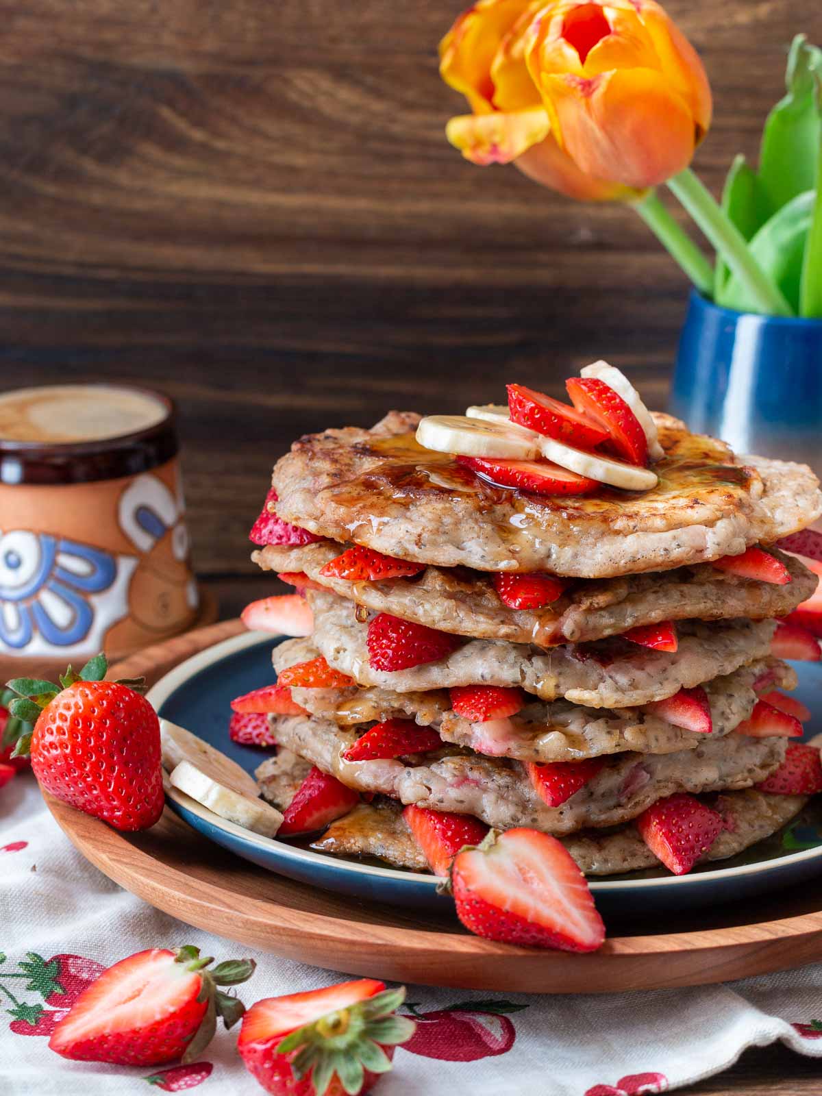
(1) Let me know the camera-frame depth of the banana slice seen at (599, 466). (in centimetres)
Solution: I'd say 47.9 centimetres.
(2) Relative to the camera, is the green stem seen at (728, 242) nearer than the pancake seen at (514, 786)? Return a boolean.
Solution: False
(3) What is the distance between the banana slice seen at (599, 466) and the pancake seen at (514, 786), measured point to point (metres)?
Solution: Close to 0.082 metres.
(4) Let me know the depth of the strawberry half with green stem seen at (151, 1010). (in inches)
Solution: 16.8 inches from the camera.
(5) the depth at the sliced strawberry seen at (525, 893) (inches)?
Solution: Somewhere near 16.9 inches.
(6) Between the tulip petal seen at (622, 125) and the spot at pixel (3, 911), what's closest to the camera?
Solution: The spot at pixel (3, 911) is nearer.
